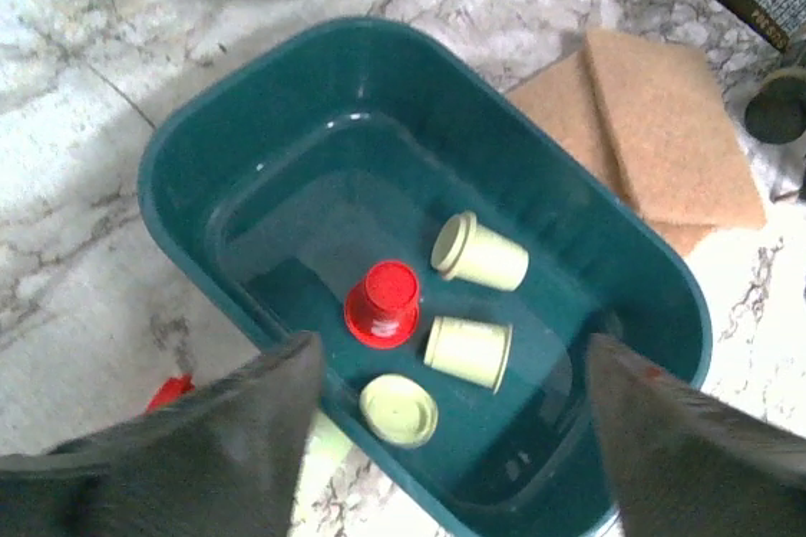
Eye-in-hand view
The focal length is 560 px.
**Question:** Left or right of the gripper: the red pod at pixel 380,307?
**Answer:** I'm going with left.

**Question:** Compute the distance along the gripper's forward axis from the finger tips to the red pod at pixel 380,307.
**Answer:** Looks like 6 centimetres.

